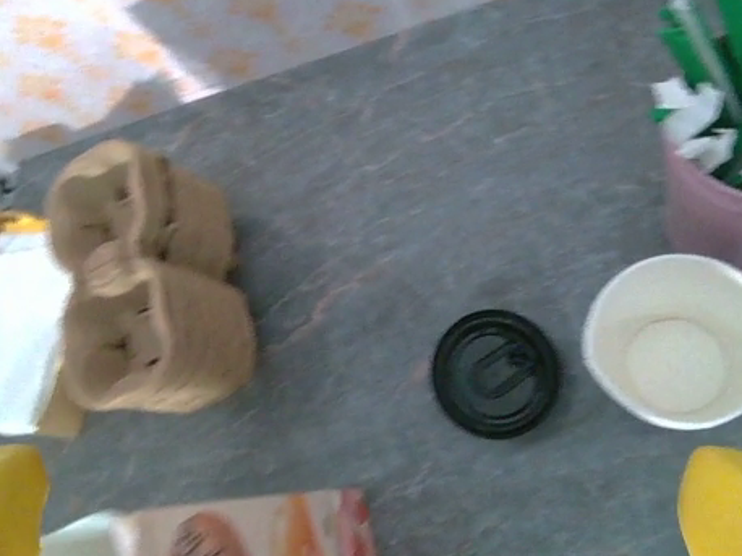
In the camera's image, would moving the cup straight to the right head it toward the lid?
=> no
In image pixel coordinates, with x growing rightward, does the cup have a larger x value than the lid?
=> yes
